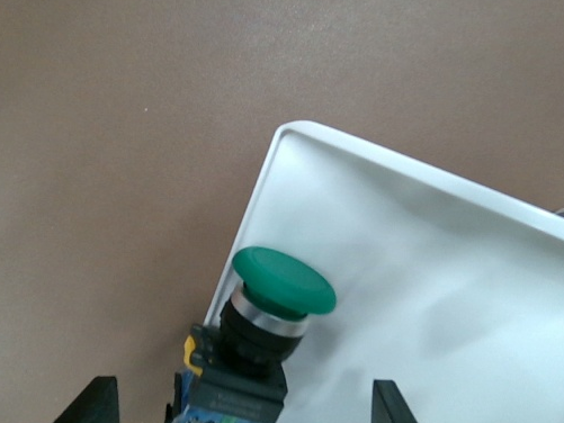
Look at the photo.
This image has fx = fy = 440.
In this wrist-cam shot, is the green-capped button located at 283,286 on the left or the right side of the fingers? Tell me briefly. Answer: For the green-capped button located at 283,286, it's right.
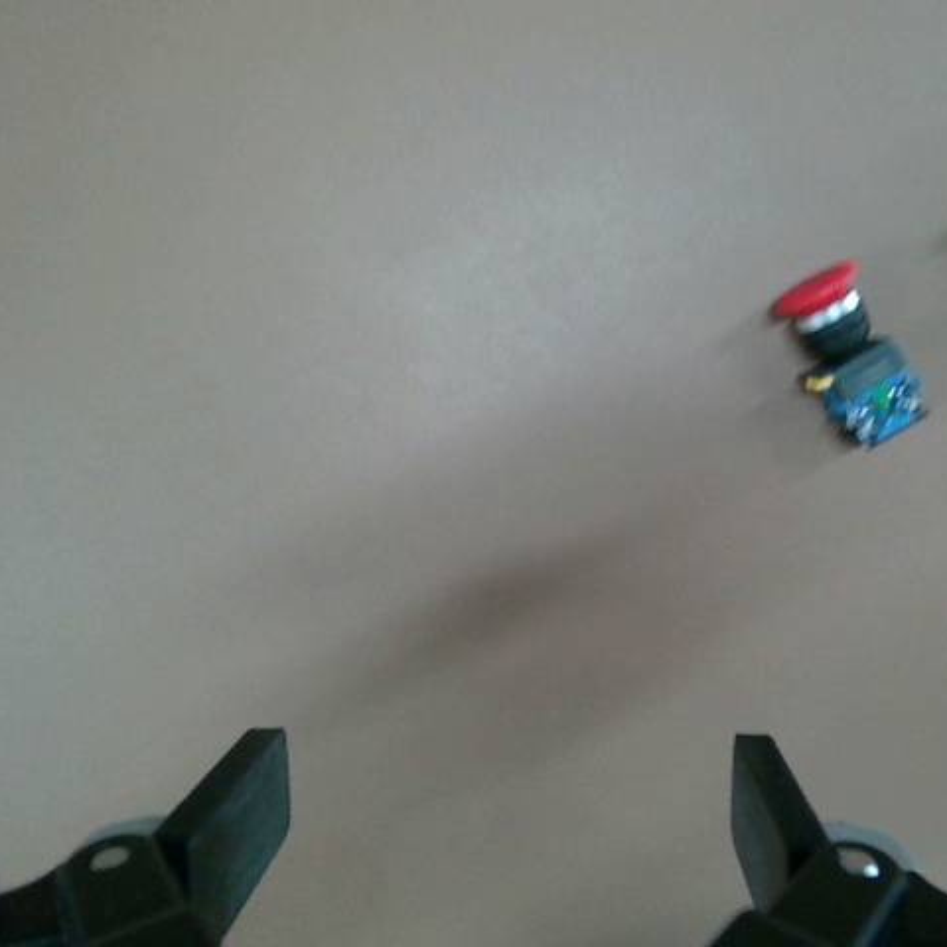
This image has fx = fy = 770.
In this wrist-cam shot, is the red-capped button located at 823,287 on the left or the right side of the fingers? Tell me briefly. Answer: For the red-capped button located at 823,287, it's right.
